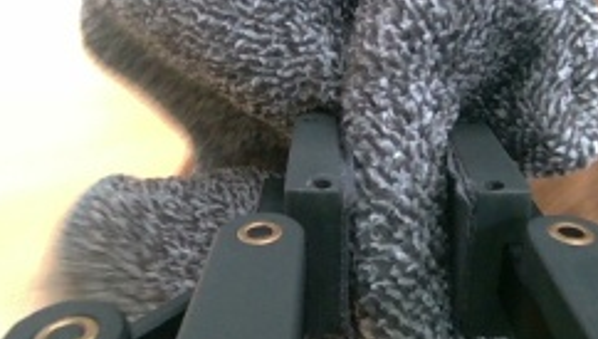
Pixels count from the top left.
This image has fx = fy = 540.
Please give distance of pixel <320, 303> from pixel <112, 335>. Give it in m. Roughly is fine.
0.03 metres

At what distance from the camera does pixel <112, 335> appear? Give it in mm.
63 millimetres

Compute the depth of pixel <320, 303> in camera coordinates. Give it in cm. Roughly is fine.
9 centimetres

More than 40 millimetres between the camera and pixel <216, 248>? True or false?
True

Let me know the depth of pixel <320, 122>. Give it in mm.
103 millimetres

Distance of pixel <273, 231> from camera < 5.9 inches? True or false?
True

